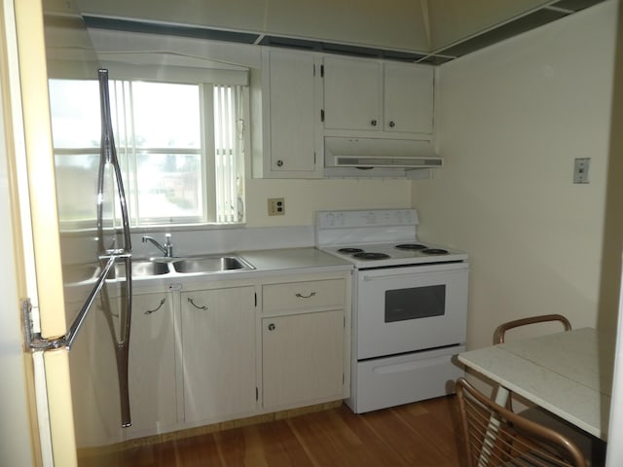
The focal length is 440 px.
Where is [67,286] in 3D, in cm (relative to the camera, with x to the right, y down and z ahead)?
(-48, 10, 87)

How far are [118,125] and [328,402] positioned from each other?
6.79 feet

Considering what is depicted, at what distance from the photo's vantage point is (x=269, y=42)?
254cm

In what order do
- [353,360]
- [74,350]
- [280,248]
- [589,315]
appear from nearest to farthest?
1. [74,350]
2. [589,315]
3. [353,360]
4. [280,248]

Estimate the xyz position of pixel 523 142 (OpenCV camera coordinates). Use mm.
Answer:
(1144, -492, 2385)

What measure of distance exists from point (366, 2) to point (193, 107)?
1224 millimetres

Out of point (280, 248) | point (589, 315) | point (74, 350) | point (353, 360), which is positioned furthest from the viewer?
point (280, 248)

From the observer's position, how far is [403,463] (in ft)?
7.15

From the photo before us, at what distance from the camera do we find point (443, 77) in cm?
298

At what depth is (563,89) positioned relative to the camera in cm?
214

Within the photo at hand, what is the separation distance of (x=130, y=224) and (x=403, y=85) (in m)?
1.96

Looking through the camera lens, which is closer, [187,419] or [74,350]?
[74,350]

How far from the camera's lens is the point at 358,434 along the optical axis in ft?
7.94

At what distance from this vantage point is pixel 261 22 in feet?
7.65

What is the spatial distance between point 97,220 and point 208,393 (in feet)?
4.43

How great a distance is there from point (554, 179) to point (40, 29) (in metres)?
2.23

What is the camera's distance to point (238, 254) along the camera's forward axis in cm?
285

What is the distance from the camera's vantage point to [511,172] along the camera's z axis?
8.09 feet

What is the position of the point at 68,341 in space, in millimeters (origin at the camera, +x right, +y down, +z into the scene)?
(-463, 205, 842)

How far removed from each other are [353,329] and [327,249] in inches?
25.6

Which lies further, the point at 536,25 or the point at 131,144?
the point at 131,144

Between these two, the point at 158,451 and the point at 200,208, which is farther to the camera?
the point at 200,208

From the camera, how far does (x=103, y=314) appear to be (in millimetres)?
1361
